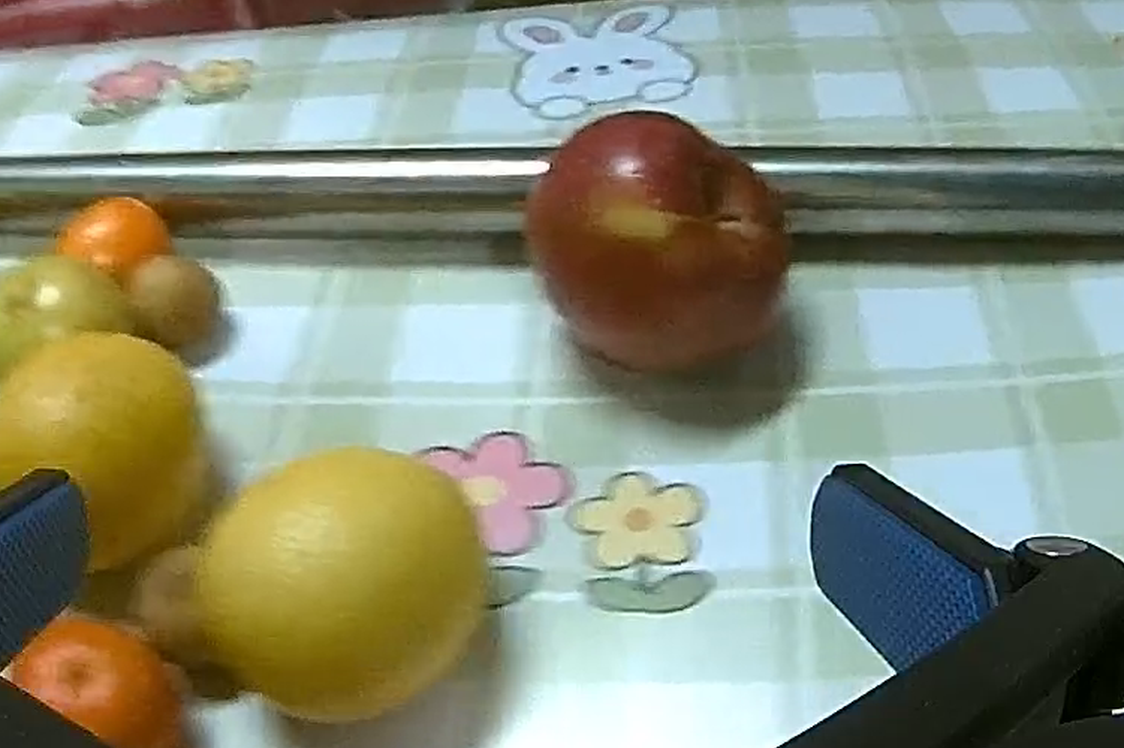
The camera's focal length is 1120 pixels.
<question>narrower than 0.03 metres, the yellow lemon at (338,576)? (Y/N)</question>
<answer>N</answer>
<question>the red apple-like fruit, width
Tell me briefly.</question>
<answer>Around 0.064 metres across.</answer>
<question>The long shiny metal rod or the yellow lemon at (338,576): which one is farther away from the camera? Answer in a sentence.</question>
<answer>The long shiny metal rod, it's more distant.</answer>
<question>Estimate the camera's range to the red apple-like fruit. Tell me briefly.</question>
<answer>0.258 metres or so.</answer>
